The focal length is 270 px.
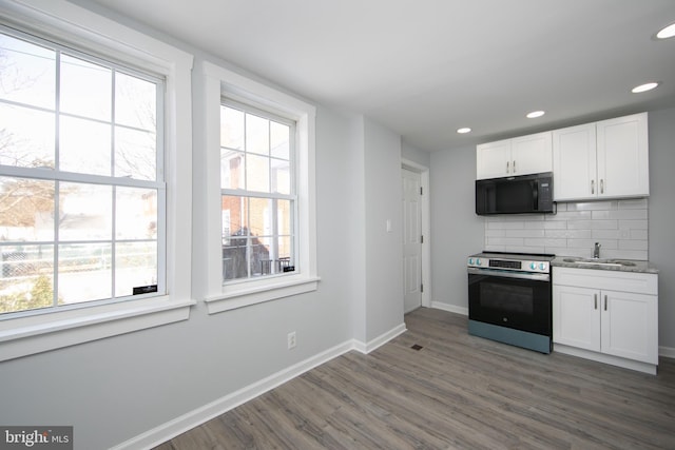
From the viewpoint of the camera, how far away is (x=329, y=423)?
1.83 metres

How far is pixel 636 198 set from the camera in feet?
9.24

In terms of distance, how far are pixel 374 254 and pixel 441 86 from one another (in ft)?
5.65

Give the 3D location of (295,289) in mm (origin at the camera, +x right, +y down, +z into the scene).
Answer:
(-374, 578, 2416)

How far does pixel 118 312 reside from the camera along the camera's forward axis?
4.99 ft

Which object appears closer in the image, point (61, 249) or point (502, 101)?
point (61, 249)

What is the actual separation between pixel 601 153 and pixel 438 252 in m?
2.22

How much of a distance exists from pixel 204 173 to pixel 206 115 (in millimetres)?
406

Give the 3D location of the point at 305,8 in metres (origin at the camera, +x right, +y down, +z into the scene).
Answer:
(-0.18, -1.19, 1.48)

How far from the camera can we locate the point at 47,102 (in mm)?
1412

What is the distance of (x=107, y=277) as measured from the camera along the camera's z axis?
1562 mm

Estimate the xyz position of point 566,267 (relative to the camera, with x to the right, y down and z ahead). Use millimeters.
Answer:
(2304, 424, 2703)

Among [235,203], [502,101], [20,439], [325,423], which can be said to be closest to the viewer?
[20,439]

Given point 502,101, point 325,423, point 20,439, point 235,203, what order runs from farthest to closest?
point 502,101 > point 235,203 > point 325,423 > point 20,439

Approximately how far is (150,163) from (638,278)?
4.02 meters

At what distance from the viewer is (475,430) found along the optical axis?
1.76 m

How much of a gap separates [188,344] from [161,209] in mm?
898

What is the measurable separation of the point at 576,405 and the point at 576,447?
51 cm

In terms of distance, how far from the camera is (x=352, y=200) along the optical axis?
2957 mm

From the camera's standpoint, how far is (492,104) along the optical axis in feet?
8.68

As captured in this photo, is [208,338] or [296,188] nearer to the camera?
[208,338]

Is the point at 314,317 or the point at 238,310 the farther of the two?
the point at 314,317

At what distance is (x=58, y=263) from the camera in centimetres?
143
